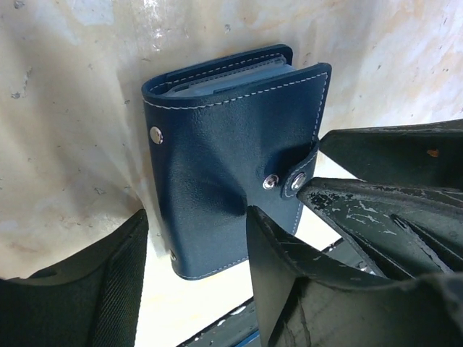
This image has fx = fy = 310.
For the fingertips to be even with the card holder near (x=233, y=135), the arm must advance 8 mm.
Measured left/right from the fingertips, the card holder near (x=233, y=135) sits 13 mm right.
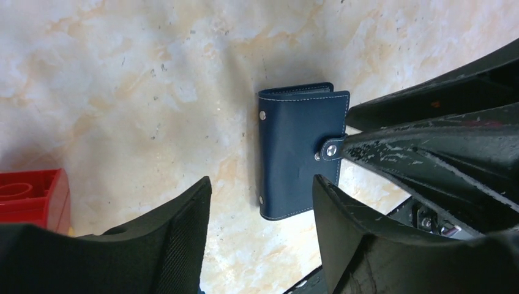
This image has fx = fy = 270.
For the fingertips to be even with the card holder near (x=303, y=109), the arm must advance 66 mm.
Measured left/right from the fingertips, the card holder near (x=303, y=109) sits 29 mm right.
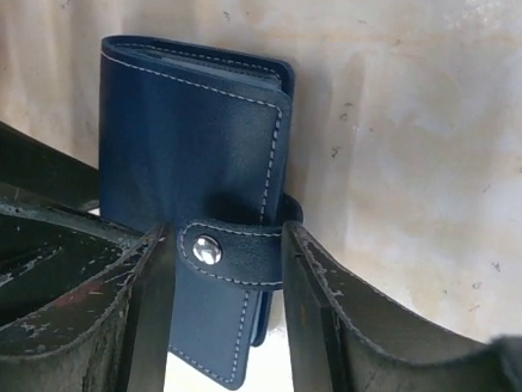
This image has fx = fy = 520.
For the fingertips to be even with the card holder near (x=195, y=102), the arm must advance 32 mm.
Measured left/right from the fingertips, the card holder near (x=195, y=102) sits 10 mm left.
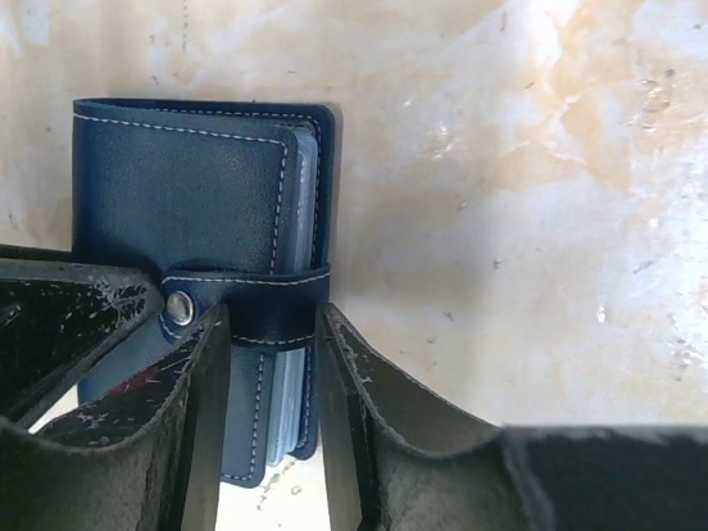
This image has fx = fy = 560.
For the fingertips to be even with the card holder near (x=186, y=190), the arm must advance 22 mm.
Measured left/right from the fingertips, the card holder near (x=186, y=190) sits 22 mm left.
